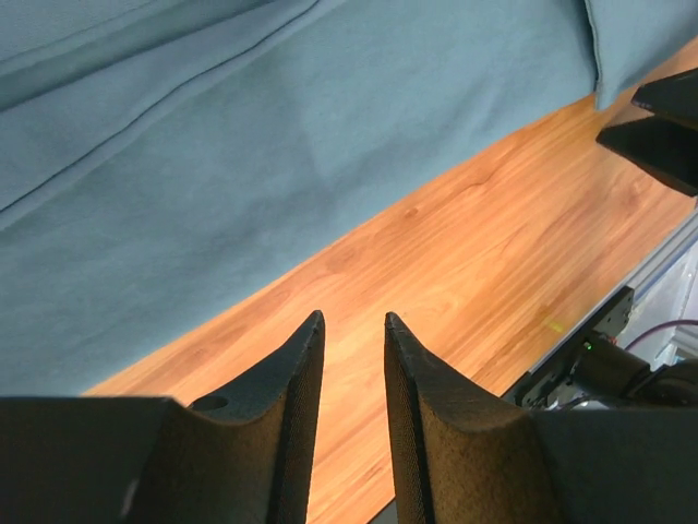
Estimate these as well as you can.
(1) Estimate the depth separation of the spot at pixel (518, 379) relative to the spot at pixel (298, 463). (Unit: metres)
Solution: 0.349 metres.
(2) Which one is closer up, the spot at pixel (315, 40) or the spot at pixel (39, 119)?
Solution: The spot at pixel (39, 119).
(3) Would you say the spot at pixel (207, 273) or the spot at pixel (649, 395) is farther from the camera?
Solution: The spot at pixel (649, 395).
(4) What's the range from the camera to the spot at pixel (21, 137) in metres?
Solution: 0.123 metres.
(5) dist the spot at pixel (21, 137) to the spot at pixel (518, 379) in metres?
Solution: 0.435 metres.
